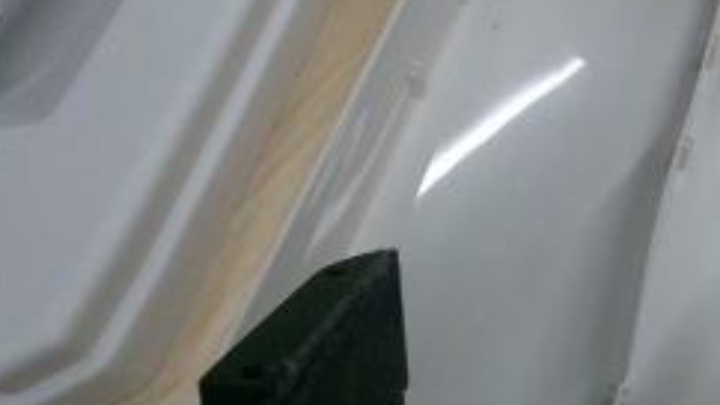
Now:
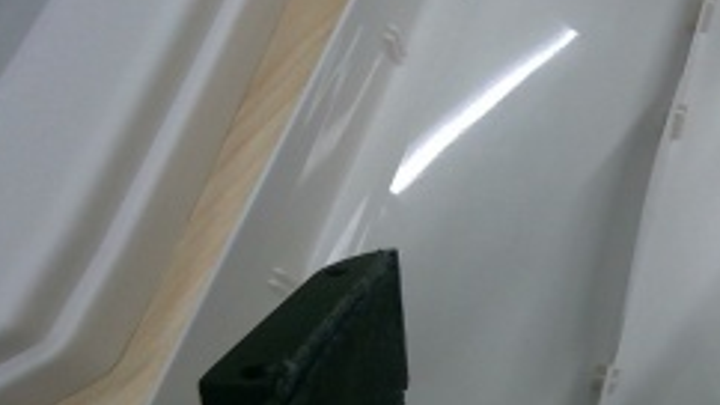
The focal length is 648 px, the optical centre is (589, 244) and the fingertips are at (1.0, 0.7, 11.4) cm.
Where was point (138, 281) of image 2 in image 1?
[174, 301]
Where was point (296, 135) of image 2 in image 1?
[327, 165]
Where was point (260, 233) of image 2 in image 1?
[292, 258]
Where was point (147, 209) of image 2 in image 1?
[185, 234]
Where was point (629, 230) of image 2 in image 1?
[638, 256]
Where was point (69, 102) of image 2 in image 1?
[117, 134]
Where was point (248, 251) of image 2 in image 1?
[282, 275]
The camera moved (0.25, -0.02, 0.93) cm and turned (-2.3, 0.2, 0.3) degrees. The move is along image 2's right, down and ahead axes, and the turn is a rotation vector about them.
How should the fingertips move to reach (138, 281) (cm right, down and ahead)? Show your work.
Match in image 1: (174, 301)
Lens distortion: small
Corrected for the turn = (174, 301) rotated by (2.3, -0.2, -0.3) degrees = (172, 277)
Parallax in x = 172 - 138 = 34 px
Pixels from centre = 172 - 589 = -417 px
Depth = (focal length × move right - pixels from centre × move ahead) / parallax = (648 × 0.25 - (-417) × 0.93) / 34 = (162 - (-387.81)) / 34 = 549.81 / 34 = 16.2 cm
Right of the camera = (x - centre x) × depth / focal length = (138 - 589) × 16.2 / 648 = -11.3 cm
Down from the camera = (y - centre y) × depth / focal length = (281 - 244) × 16.2 / 648 = 0.9 cm
From the fingertips = (right, down, depth) - fingertips = (-11.3, 0.9, 16.2) - (1.0, 0.7, 11.4) = (-12.3, 0.2, 4.8) cm
Between the fingers? no
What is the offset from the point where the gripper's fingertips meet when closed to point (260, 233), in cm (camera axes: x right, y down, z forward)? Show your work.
Match in image 1: (292, 258)
Lens distortion: small
Corrected for the turn = (292, 258) rotated by (2.3, -0.2, -0.3) degrees = (289, 234)
Parallax in x = 289 - 260 = 29 px
Pixels from centre = 289 - 589 = -300 px
Depth = (focal length × move right - pixels from centre × move ahead) / parallax = (648 × 0.25 - (-300) × 0.93) / 29 = (162 - (-279)) / 29 = 441 / 29 = 15.2 cm
Right of the camera = (x - centre x) × depth / focal length = (260 - 589) × 15.2 / 648 = -7.7 cm
Down from the camera = (y - centre y) × depth / focal length = (233 - 244) × 15.2 / 648 = -0.3 cm
From the fingertips = (right, down, depth) - fingertips = (-7.7, -0.3, 15.2) - (1.0, 0.7, 11.4) = (-8.7, -1.0, 3.8) cm
Between the fingers? no
